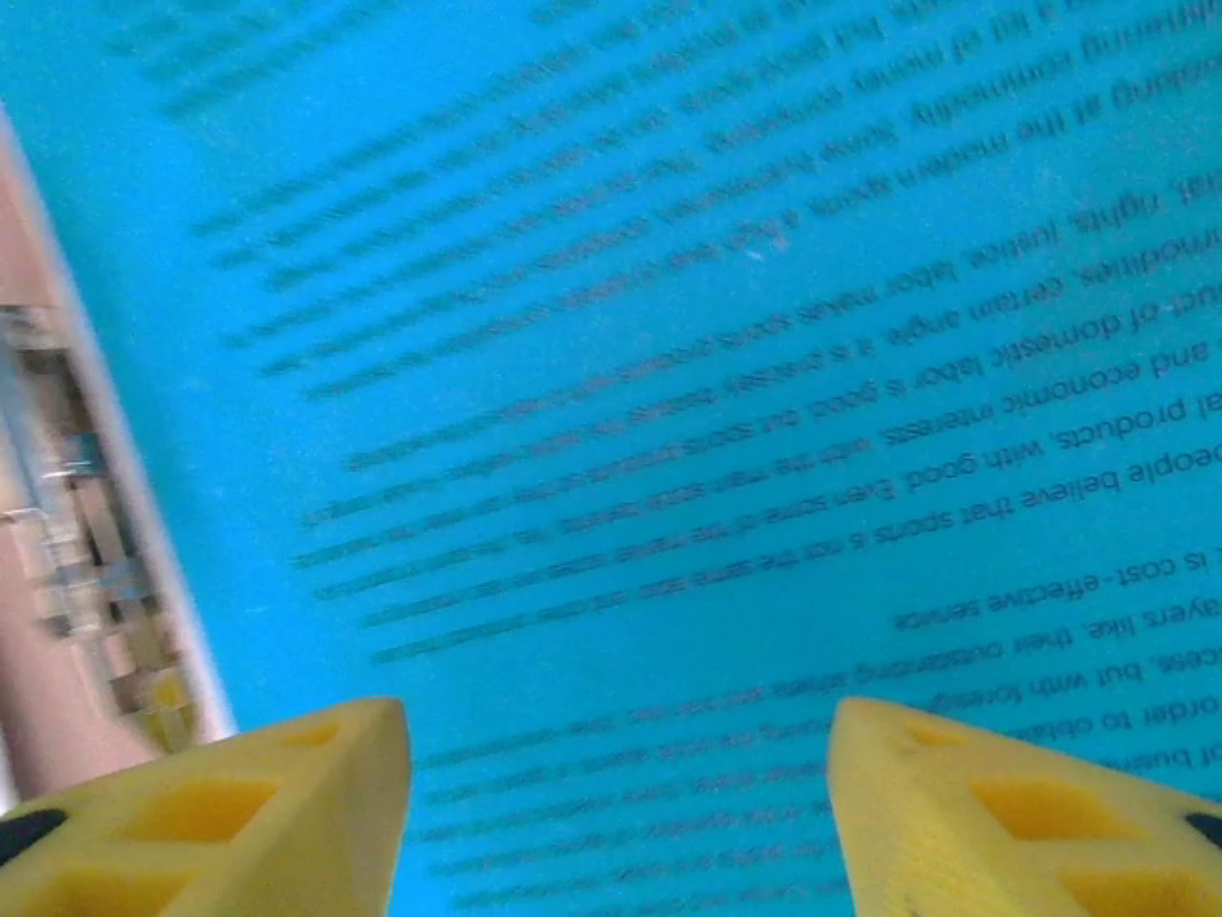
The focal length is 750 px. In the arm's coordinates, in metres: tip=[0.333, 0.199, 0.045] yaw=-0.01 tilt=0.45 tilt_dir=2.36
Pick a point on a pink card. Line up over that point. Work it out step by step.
Pink card: at (48, 652)
Spot straight below the gripper: (670, 660)
Offset right in the image ≈ -0.135 m
Offset up in the image ≈ -0.016 m
Image right, in the arm's axes = (cos(yaw), sin(yaw)) = (cos(-0.01), sin(-0.01)) = (1.000, -0.010)
Image up, in the arm's axes = (-sin(yaw), cos(yaw)) = (0.010, 1.000)
Move = offset right · image right + offset up · image up = -0.135 · (1.000, -0.010) + (-0.016) · (0.010, 1.000) = (-0.135, -0.015) m
Target = tip + move = (0.333, 0.199) + (-0.135, -0.015) = (0.198, 0.184) m
Distance to move = √((-0.135)² + (-0.015)²) = 0.136 m
Lined up already (within 0.02 m)? 0.136 ≥ 0.02, so no
